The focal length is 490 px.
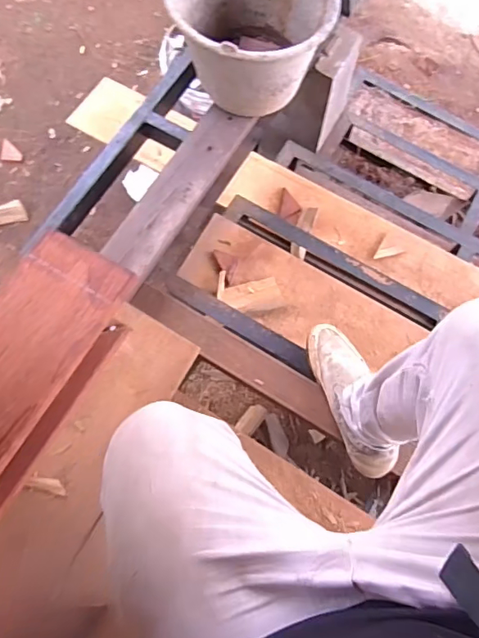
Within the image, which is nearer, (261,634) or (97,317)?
(97,317)

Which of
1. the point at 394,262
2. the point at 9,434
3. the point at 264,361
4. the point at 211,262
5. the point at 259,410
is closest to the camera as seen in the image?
the point at 9,434

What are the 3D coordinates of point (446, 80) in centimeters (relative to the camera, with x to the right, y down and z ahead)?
(75.7, -87.3, 173.0)

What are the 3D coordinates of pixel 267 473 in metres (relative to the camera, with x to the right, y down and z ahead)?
(0.049, 0.267, 0.865)

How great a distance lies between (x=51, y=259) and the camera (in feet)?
0.99

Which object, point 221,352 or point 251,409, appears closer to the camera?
point 221,352

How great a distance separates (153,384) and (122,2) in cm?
159.5

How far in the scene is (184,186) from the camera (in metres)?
0.91

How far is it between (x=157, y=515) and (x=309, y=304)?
702 millimetres

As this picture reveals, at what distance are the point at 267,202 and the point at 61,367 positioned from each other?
1.08 metres

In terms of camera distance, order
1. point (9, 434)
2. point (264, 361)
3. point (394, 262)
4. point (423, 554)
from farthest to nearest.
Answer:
point (394, 262)
point (264, 361)
point (423, 554)
point (9, 434)

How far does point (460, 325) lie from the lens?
1.519ft

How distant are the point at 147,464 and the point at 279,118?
1.14 meters

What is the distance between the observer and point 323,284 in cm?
111.8

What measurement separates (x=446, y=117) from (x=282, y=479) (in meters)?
1.42

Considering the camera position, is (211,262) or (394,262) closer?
(211,262)

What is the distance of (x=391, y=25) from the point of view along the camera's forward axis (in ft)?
5.79

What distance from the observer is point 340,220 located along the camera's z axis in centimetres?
128.5

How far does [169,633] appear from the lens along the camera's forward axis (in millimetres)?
436

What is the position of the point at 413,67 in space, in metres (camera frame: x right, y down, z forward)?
(0.635, -0.922, 1.736)

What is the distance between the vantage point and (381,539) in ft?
1.45

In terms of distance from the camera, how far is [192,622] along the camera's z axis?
43.6 centimetres

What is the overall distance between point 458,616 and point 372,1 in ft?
6.66
